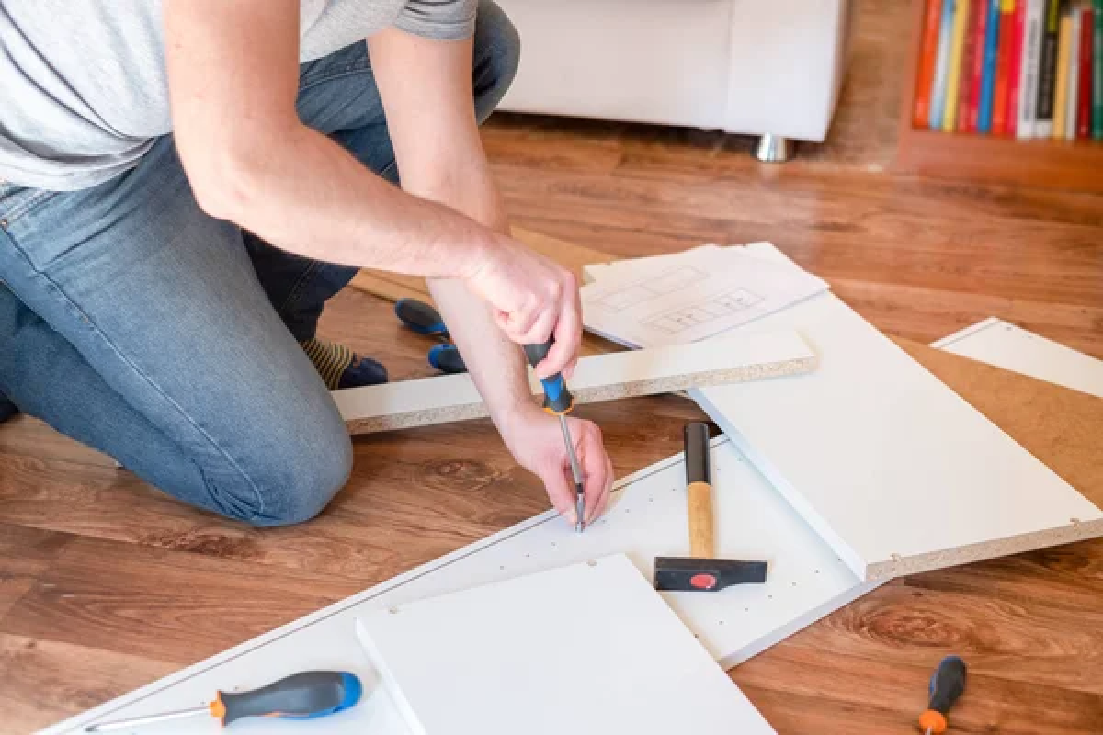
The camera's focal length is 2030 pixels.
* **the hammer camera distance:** 6.1 ft
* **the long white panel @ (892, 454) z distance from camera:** 6.5 ft
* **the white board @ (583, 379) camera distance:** 6.9 ft
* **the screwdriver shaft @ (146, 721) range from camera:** 5.5 ft
